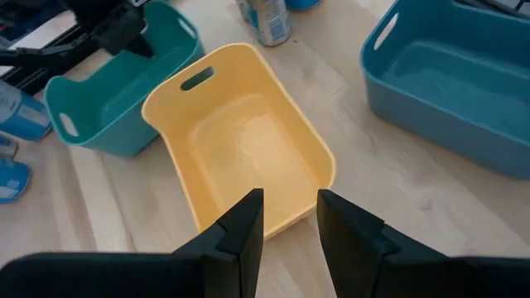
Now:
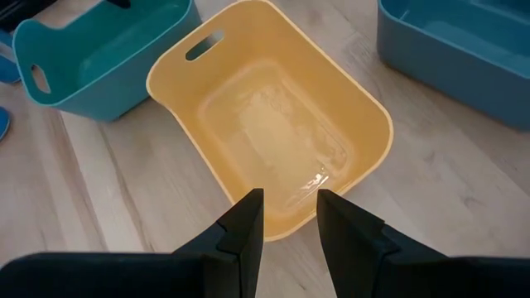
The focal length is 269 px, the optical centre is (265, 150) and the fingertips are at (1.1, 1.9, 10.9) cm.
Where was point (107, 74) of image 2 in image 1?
[124, 115]
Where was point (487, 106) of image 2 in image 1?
[480, 157]
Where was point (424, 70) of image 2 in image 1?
[413, 123]
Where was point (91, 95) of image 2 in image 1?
[112, 134]
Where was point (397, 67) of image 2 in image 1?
[388, 119]
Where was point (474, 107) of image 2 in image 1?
[468, 157]
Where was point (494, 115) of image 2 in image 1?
[489, 166]
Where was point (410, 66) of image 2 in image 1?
[400, 119]
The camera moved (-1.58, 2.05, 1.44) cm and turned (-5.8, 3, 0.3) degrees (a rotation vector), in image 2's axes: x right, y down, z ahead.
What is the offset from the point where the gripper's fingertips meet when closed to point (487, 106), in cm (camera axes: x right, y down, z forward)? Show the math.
Same point in image 1: (480, 157)
Lens distortion: small
With the camera's turn undone = (480, 157) rotated by (5.8, -3, -0.3) degrees = (458, 129)
Parallax in x = 458 - 487 = -29 px
Pixels from centre = 458 - 265 = 193 px
Depth = (focal length · move right - pixels from centre · move ahead) / parallax = (269 · (-1.58) - 193 · 1.44) / (-29) = (-425.02 - 277.92) / (-29) = -702.94 / (-29) = 24.2 cm
Right of the camera ≈ 20.3 cm
Down from the camera ≈ -4.1 cm
From the fingertips = (right, down, depth) - fingertips = (20.3, -4.1, 24.2) - (1.1, 1.9, 10.9) = (19.2, -6.0, 13.3) cm
Would the fingertips close on that exact spot? no
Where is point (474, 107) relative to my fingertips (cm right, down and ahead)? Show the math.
Same point in image 1: (468, 157)
Lens distortion: small
With the camera's turn undone = (468, 157) rotated by (5.8, -3, -0.3) degrees = (447, 129)
Parallax in x = 447 - 474 = -27 px
Pixels from centre = 447 - 265 = 182 px
Depth = (focal length · move right - pixels from centre · move ahead) / parallax = (269 · (-1.58) - 182 · 1.44) / (-27) = (-425.02 - 262.08) / (-27) = -687.1 / (-27) = 25.4 cm
Right of the camera ≈ 20.1 cm
Down from the camera ≈ -4.2 cm
From the fingertips = (right, down, depth) - fingertips = (20.1, -4.2, 25.4) - (1.1, 1.9, 10.9) = (19.0, -6.1, 14.5) cm
Would the fingertips close on that exact spot? no
